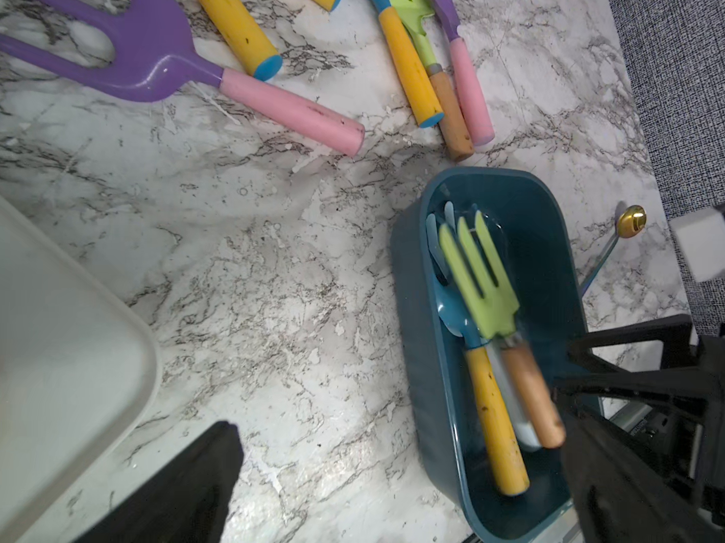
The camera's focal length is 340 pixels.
Determine the axial distance between the fingertips and the yellow handle @ (496, 424). Measure in centimeters.
10.8cm.
Report the distance the white tray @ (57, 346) lies ahead of the fingertips along the gripper's heading. Measure in centimeters.
6.7cm.
Please say if the yellow handle @ (496, 424) is on the left or right of the tool.
Right.
